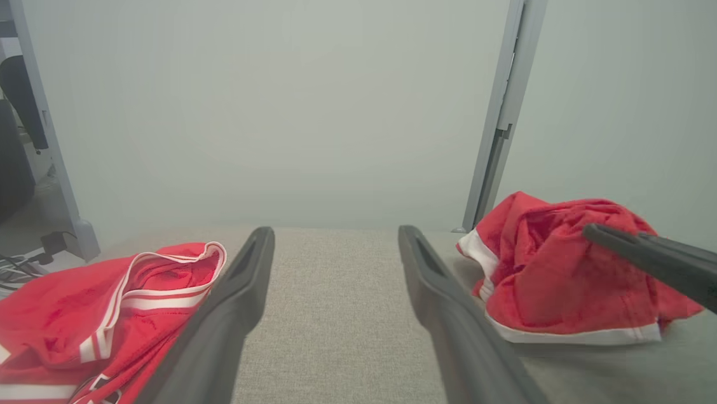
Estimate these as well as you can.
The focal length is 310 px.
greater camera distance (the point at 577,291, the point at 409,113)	the point at 409,113
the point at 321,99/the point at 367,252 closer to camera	the point at 367,252
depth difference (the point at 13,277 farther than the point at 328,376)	55.7 cm
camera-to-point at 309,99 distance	65.6 cm
